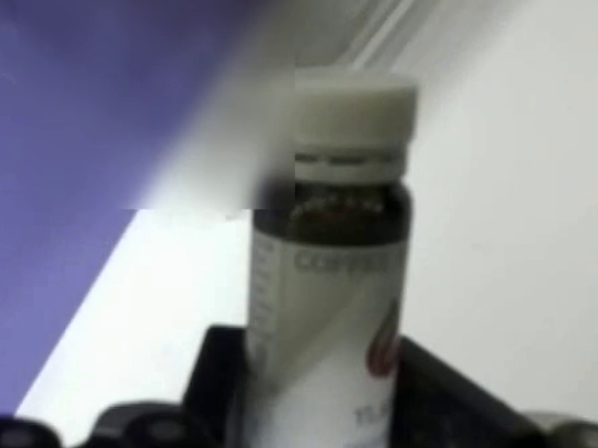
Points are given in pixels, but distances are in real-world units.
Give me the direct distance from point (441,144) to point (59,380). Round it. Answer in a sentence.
Between point (441,144) and point (59,380), the distance is 5 inches.
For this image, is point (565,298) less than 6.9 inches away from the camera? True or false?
false
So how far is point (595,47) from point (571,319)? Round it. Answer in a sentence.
The distance of point (595,47) from point (571,319) is about 3 inches.
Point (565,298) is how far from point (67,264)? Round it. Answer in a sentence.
The direct distance between point (67,264) and point (565,298) works out to 6 inches.
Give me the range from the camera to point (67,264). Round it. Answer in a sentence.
The estimated depth of point (67,264) from the camera is 11 inches.
